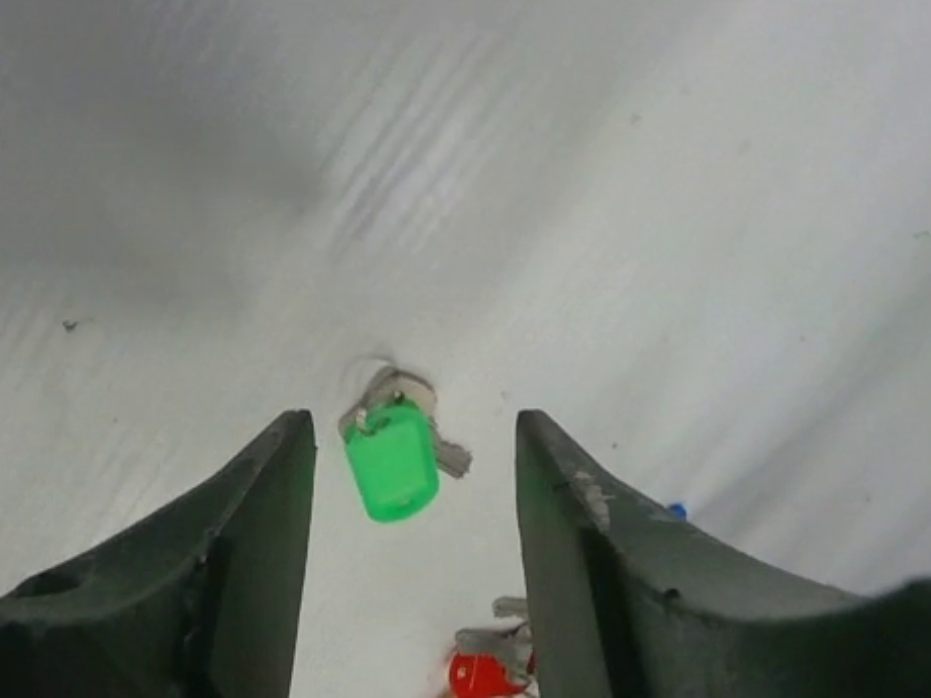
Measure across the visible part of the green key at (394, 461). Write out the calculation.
Real size ≈ 2.1 cm
Edge pixels: (355, 474), (432, 449)
Size in the image = √((432 - 355)² + (474 - 449)²) = 81 px
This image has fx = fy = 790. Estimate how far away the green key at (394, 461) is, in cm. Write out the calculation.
Distance from the camera = focal length · real size / size in the image = 790 · 2.1 / 81 = 20.5 cm
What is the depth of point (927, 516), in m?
0.52
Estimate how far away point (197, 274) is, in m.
0.15
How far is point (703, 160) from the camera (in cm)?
20.4
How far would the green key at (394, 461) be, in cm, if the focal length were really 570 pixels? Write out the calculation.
Distance from the camera = focal length · real size / size in the image = 570 · 2.1 / 81 = 14.8 cm
